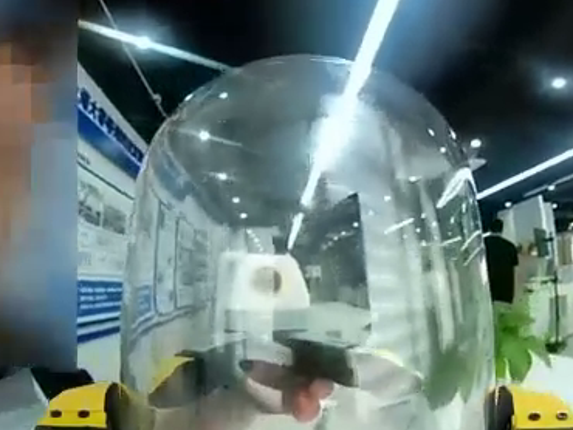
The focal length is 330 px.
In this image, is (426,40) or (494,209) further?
(494,209)

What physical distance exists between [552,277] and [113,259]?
4813mm

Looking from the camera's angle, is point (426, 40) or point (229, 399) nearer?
point (229, 399)

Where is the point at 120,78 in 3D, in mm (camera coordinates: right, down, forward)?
(-1493, -1224, 2466)

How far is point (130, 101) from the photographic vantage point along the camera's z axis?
2.775 metres

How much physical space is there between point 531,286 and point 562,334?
31.71 inches

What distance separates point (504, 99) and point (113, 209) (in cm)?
380.2

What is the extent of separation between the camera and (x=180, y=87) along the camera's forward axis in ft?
9.403

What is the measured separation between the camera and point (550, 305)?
2.976 meters

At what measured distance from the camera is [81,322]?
1854mm

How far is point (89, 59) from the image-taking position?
1.945 m

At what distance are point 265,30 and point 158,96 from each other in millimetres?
1338

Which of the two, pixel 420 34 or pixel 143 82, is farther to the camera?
pixel 143 82

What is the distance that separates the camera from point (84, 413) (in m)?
0.070

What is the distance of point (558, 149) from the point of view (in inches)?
120.27

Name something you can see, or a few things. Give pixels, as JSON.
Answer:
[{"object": "clear dome", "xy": [312, 313]}]

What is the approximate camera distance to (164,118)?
10.811 ft

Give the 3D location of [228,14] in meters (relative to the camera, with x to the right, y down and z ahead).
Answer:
(-0.451, -1.485, 2.076)
